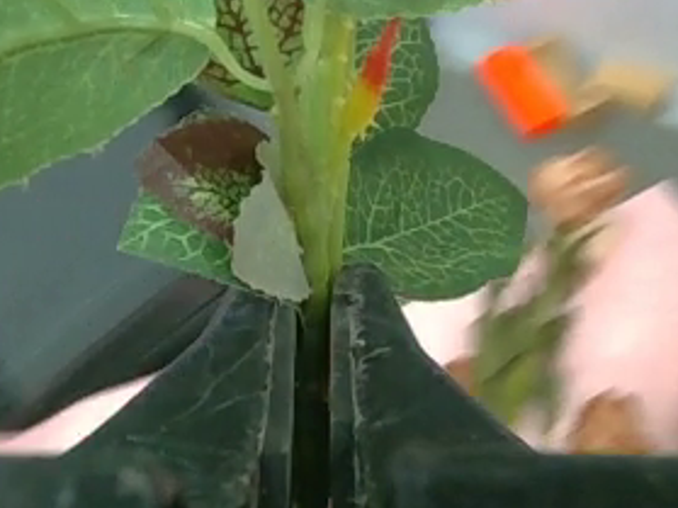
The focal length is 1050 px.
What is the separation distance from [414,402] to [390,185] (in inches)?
1.87

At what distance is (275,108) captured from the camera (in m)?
0.114

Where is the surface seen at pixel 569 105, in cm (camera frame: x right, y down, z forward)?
(15.6, -10.1, 70.3)

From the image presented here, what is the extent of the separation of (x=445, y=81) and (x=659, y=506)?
729mm

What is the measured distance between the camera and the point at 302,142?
116 mm

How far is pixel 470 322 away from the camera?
61.3cm

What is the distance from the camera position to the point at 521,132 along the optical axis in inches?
27.96

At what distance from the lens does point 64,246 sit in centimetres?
59.0

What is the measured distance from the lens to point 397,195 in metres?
0.137

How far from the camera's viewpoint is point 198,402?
0.306 feet

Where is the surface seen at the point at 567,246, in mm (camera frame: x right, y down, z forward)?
(127, -5, 586)

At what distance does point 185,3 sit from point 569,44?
0.645 m

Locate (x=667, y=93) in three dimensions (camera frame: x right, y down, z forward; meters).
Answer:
(0.221, -0.108, 0.699)

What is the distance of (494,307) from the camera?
584 mm

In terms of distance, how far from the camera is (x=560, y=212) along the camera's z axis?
1.830ft

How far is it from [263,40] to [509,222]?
0.050 m
